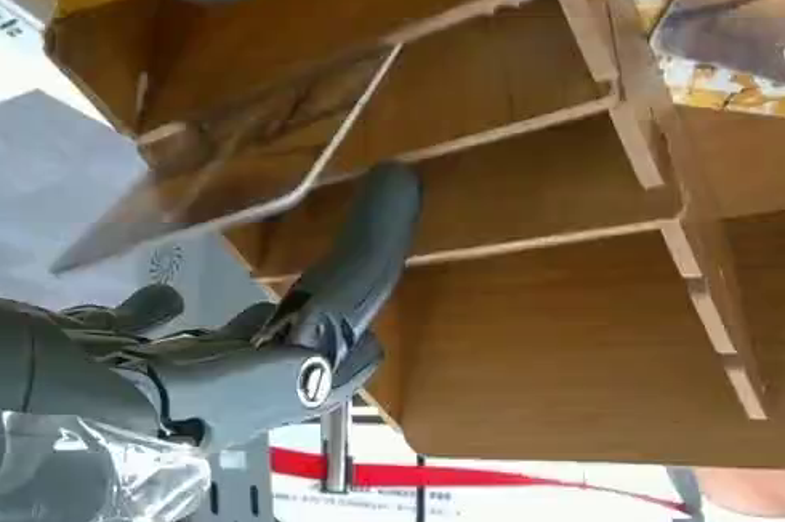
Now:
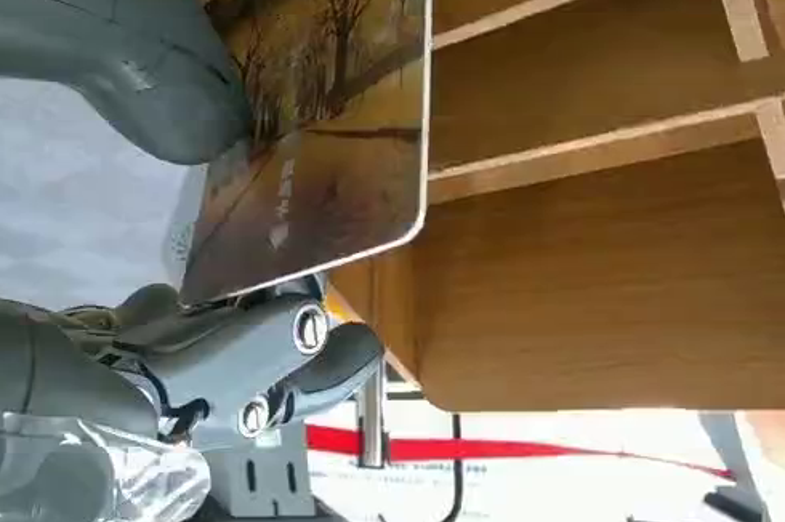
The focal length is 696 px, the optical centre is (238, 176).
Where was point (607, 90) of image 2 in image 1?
[541, 199]
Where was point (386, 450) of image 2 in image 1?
[350, 475]
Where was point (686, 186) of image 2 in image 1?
[619, 266]
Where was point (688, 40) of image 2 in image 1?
[605, 166]
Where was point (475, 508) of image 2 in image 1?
out of view
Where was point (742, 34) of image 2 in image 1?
[642, 169]
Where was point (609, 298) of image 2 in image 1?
[548, 366]
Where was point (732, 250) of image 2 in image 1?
[657, 329]
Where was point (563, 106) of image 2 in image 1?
[503, 209]
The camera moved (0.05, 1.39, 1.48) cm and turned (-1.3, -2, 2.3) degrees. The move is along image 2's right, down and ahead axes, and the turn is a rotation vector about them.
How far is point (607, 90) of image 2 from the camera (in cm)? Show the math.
Match in image 1: (541, 199)
Lens distortion: small
With the camera's turn undone = (541, 199) rotated by (1.3, 2, -2.3) degrees = (571, 171)
Shift in y = 171 − 90 = 81 px
Pixels from centre = 171 − 176 = -5 px
Depth = (focal length × move down − pixels from centre × move ahead) / shift = (696 × 1.39 − (-5) × 1.48) / 81 = (967.44 − (-7.4)) / 81 = 974.84 / 81 = 12.0 cm
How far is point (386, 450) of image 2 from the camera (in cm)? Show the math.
Match in image 1: (350, 475)
Lens distortion: small
With the camera's turn undone = (350, 475) rotated by (1.3, 2, -2.3) degrees = (385, 453)
Shift in y = 453 − 450 = 3 px, too small to triangulate
Depth by eye ≈ 142.7 cm
